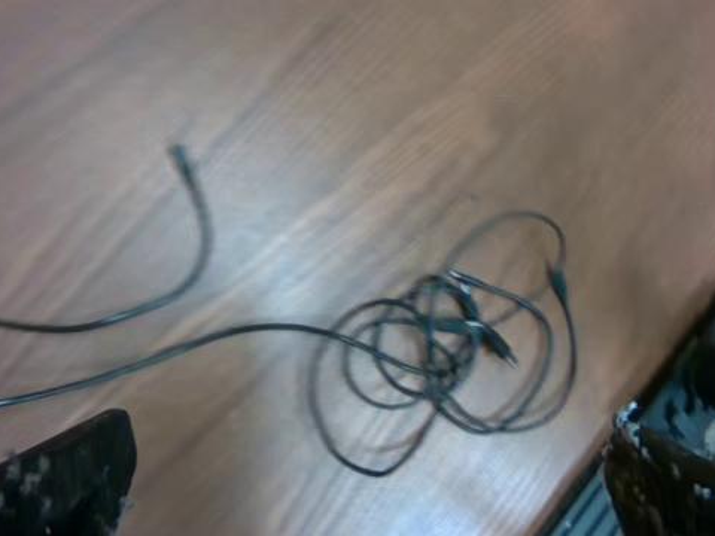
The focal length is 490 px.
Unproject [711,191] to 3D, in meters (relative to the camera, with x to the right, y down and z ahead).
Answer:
(0.407, -0.088, 0.535)

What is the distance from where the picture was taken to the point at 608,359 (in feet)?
1.590

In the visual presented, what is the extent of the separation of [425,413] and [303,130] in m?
0.277

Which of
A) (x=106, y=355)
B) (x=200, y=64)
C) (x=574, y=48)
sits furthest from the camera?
(x=574, y=48)

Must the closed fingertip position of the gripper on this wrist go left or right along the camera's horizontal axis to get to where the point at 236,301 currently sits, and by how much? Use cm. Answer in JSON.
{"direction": "left", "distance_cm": 10.4}

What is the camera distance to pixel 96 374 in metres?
0.380

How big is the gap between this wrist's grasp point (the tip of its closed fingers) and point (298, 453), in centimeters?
34.0

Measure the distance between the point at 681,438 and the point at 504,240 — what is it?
262 mm

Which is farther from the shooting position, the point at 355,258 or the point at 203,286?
the point at 355,258

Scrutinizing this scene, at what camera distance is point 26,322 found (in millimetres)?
373

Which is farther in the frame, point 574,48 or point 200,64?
point 574,48

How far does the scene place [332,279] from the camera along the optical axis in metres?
0.428

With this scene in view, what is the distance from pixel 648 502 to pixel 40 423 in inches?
16.31

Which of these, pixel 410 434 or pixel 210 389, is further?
pixel 410 434

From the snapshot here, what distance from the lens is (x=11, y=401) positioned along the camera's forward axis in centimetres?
36.5

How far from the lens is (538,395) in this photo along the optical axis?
463 mm

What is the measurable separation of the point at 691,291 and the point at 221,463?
51.2cm

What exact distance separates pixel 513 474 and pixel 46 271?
1.434 feet

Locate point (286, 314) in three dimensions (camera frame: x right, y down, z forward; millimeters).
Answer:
(-60, 40, 416)

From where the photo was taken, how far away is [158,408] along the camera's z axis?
0.388 meters

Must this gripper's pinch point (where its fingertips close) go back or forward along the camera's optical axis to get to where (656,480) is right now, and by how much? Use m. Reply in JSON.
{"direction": "back", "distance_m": 0.018}

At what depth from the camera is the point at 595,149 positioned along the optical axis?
1.650 ft

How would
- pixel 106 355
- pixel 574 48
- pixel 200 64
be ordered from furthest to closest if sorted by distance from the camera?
pixel 574 48, pixel 200 64, pixel 106 355

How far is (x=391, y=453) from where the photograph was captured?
42.6cm

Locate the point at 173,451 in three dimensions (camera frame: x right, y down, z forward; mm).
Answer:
(-145, 146, 387)

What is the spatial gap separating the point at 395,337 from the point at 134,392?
218 mm

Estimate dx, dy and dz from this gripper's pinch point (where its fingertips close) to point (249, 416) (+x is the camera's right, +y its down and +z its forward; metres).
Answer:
(-0.092, 0.088, 0.307)
